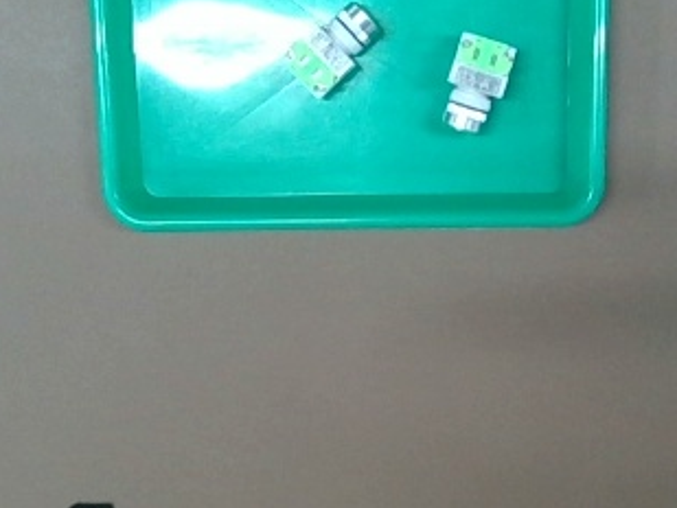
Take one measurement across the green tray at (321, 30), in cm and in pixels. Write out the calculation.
Real size ~ 33.3 cm
Opposite edges: (96, 34), (605, 27)
Apparent size = sqrt((605 - 96)**2 + (34 - 27)**2) = 509 px
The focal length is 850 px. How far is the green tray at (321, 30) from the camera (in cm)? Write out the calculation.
Depth = focal length * real size / apparent size = 850 * 33.3 / 509 = 55.6 cm
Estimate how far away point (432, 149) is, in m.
0.590
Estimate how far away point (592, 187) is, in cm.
57.0
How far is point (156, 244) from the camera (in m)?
0.600
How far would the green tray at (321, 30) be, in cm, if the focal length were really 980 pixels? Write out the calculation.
Depth = focal length * real size / apparent size = 980 * 33.3 / 509 = 64.1 cm
